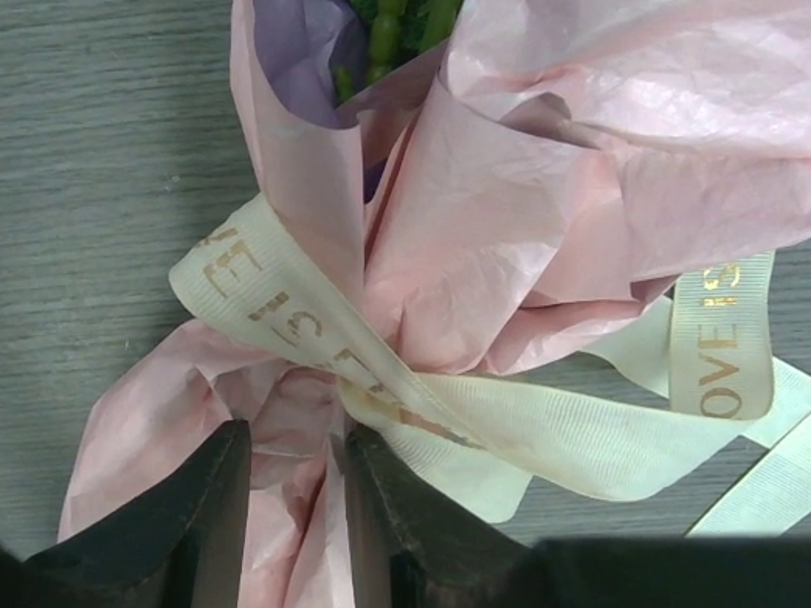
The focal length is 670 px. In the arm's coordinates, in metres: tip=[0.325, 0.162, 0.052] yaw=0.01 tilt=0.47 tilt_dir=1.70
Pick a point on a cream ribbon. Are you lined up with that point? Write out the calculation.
Cream ribbon: at (481, 431)
Where the gripper would land: (296, 412)
Error right in the picture ≈ 0.039 m
Error up in the picture ≈ 0.006 m (as if seen from straight overhead; perspective puts the point's pixel below the landing spot)
Picture right, in the arm's axes = (cos(yaw), sin(yaw)) = (cos(0.01), sin(0.01)) = (1.000, 0.010)
Picture up, in the arm's axes = (-sin(yaw), cos(yaw)) = (-0.010, 1.000)
Move = error right × picture right + error up × picture up = 0.039 × (1.000, 0.010) + 0.006 × (-0.010, 1.000) = (0.039, 0.006) m
Goal = tip + move = (0.325, 0.162) + (0.039, 0.006) = (0.364, 0.168) m
Distance to move = √(0.039² + 0.006²) = 0.039 m
Lined up (within 0.02 m)? 0.039 ≥ 0.02, so no
